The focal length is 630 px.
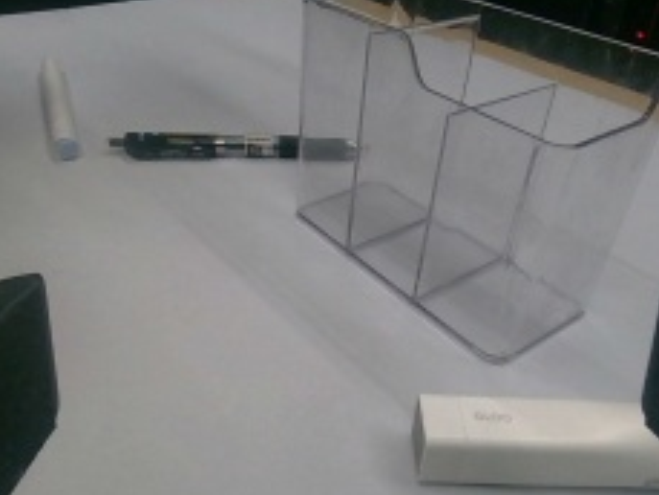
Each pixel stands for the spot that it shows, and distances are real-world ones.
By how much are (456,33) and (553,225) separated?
3.85 inches

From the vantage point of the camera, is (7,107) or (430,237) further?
(7,107)

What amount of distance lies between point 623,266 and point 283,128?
20.4 cm

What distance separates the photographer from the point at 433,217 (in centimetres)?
22.6

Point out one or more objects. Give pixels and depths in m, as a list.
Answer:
- small white rectangular eraser (542, 441): 0.178 m

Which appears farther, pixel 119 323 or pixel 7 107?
pixel 7 107

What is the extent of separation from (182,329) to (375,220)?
8.7 centimetres

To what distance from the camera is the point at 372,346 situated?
0.233m

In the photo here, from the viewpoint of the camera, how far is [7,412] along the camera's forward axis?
0.075 meters

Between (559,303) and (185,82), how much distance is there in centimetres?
30.9

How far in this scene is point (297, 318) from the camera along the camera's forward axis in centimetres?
24.2

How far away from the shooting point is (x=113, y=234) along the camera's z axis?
0.911ft

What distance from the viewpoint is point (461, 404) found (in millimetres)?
186

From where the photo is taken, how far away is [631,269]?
28.8cm

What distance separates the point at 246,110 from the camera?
40.5 cm

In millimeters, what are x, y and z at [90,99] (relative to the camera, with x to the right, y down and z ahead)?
(-157, -98, 402)

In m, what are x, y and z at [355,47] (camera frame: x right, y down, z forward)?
(0.009, -0.073, 0.229)

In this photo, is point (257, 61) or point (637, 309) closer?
point (637, 309)
